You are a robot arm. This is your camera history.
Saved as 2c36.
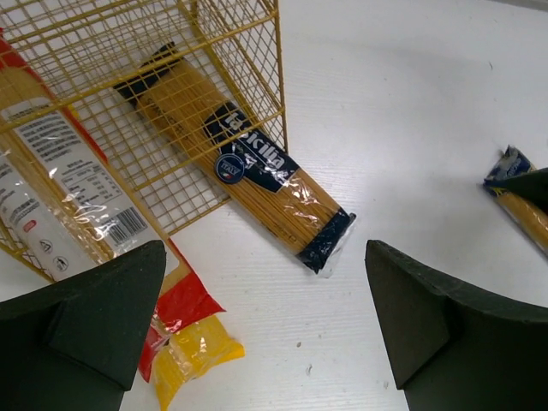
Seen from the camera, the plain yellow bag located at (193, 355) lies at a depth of 29 cm.
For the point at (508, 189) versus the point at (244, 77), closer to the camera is the point at (508, 189).
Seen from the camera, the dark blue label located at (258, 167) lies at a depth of 34 cm.
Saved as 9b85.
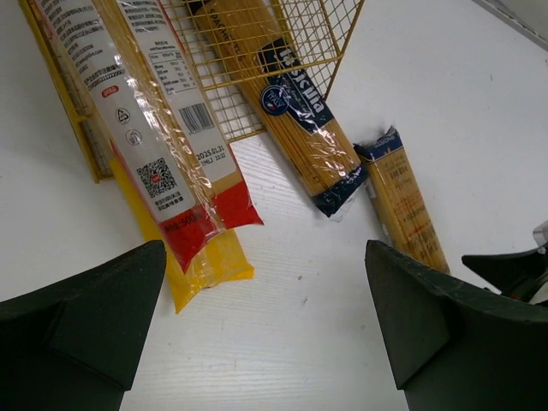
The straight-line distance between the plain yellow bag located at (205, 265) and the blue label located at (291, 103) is 19 cm.
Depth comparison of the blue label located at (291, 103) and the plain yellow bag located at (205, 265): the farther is the blue label.
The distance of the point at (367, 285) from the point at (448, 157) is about 24 cm.
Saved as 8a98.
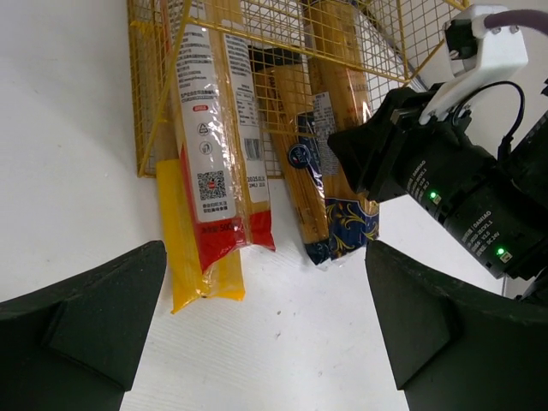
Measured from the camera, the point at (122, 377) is 11 cm away.
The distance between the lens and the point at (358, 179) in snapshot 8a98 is 32 cm.
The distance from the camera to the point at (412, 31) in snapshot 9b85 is 48 cm.
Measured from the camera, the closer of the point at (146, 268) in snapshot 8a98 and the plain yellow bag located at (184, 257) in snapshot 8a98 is the point at (146, 268) in snapshot 8a98.
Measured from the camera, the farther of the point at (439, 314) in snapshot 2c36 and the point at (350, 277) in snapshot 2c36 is the point at (350, 277) in snapshot 2c36.
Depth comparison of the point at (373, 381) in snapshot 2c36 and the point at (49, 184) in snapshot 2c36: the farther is the point at (373, 381) in snapshot 2c36.
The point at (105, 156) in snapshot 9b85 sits 30 cm from the camera.
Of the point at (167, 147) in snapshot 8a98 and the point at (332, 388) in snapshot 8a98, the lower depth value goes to the point at (167, 147) in snapshot 8a98.
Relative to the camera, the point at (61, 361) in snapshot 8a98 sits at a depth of 8 cm.
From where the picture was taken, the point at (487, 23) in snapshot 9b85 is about 56 cm away.
